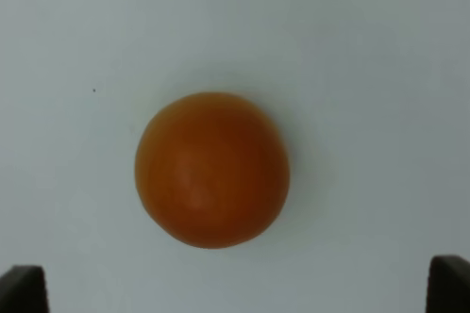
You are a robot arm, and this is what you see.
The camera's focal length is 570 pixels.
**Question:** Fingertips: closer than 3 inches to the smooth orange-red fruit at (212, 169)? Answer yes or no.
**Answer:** no

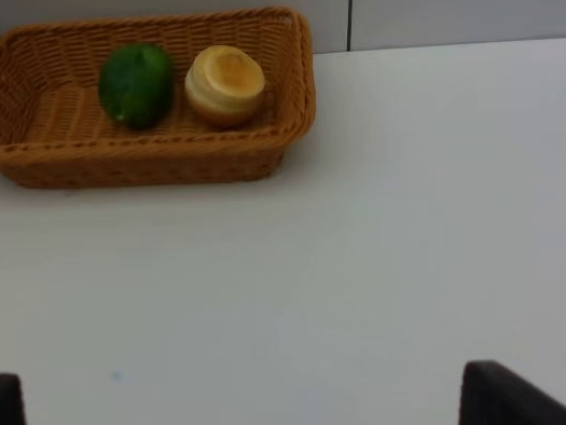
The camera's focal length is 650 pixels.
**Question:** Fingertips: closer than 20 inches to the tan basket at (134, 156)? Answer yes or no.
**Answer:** yes

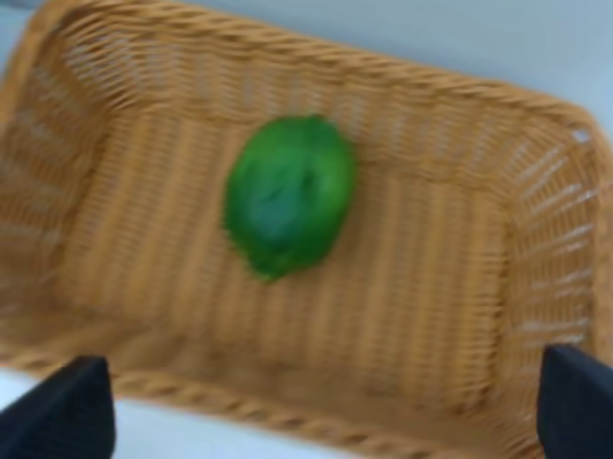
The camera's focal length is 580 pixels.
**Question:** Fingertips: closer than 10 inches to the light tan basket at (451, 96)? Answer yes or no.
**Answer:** yes

